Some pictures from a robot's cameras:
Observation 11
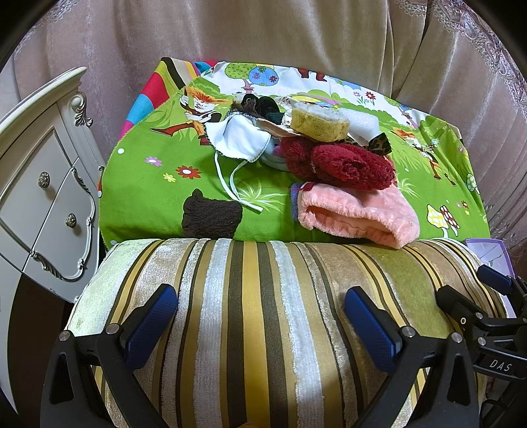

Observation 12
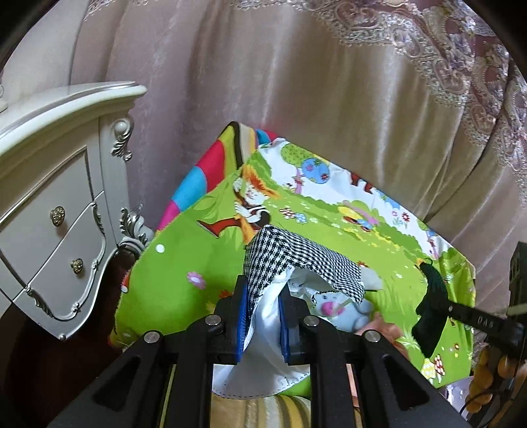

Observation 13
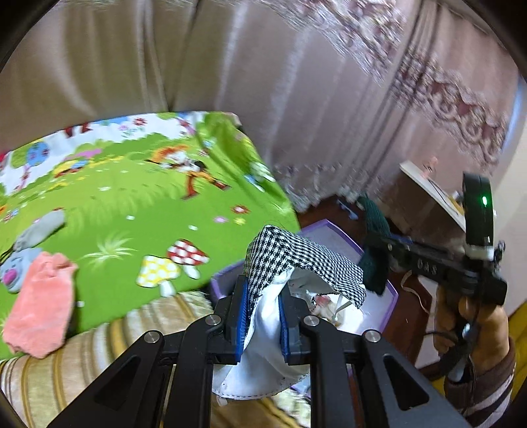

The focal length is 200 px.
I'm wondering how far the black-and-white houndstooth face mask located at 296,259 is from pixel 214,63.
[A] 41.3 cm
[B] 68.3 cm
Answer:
[B] 68.3 cm
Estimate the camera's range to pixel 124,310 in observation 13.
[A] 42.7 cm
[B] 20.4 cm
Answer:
[B] 20.4 cm
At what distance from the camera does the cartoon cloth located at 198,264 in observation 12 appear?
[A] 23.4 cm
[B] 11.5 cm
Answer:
[A] 23.4 cm
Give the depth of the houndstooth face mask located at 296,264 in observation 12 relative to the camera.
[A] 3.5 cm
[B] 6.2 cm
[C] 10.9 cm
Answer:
[C] 10.9 cm
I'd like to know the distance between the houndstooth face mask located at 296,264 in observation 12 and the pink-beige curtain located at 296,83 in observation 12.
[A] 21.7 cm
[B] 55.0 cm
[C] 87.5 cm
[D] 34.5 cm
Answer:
[B] 55.0 cm
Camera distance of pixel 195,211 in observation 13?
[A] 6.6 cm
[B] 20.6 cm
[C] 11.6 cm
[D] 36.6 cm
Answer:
[D] 36.6 cm
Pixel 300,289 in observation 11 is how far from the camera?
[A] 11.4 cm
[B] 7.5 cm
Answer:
[A] 11.4 cm
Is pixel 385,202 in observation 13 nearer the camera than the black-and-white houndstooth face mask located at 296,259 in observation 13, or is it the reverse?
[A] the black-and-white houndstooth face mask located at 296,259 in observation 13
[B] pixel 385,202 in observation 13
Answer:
[A] the black-and-white houndstooth face mask located at 296,259 in observation 13
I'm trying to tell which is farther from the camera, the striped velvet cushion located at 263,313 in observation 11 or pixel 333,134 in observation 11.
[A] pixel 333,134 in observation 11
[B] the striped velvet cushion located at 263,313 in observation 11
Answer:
[A] pixel 333,134 in observation 11
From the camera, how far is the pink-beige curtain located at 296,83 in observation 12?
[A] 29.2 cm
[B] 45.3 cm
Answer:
[B] 45.3 cm
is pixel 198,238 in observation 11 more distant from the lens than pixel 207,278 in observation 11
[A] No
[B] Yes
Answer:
[B] Yes
